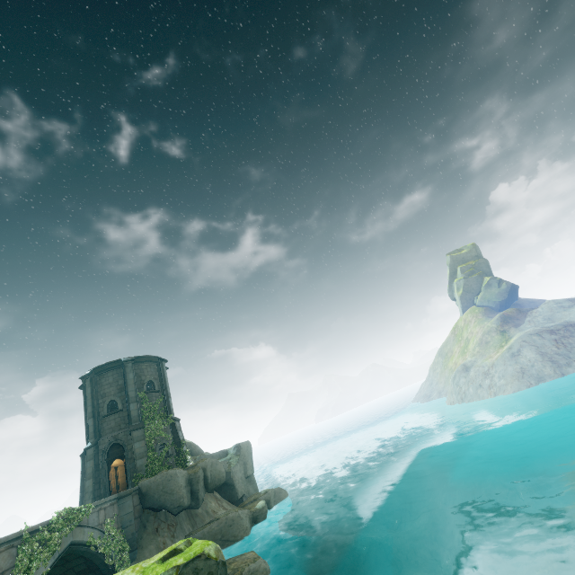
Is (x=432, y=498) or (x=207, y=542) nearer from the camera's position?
(x=207, y=542)

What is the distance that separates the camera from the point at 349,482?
53656 mm

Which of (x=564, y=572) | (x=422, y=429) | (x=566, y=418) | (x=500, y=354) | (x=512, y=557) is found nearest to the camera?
(x=564, y=572)

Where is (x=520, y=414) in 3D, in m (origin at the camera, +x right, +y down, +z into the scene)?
(20.78, 11.33, 25.62)

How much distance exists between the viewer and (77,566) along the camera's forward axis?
14.9 meters

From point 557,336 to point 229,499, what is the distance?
3563cm

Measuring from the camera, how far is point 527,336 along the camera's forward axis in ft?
103

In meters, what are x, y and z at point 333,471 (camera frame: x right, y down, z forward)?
(9.33, 37.07, 58.00)

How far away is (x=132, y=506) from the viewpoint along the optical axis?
17.4 meters

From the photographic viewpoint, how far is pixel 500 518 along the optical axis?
2052cm

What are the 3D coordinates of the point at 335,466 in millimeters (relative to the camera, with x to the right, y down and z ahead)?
(9827, 36646, 58781)

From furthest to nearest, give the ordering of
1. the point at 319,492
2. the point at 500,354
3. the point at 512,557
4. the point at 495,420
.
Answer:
1. the point at 319,492
2. the point at 500,354
3. the point at 495,420
4. the point at 512,557

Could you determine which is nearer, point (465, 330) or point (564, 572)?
point (564, 572)

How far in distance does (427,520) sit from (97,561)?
2594 centimetres

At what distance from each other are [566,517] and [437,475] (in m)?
13.7

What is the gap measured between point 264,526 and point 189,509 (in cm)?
538

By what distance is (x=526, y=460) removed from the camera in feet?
73.3

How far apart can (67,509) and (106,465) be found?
906 cm

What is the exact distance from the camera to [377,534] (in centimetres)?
2617

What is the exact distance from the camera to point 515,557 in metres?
18.7

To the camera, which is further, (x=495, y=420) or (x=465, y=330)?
(x=465, y=330)

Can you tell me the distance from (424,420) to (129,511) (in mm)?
47919

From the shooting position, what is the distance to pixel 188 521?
19312 mm
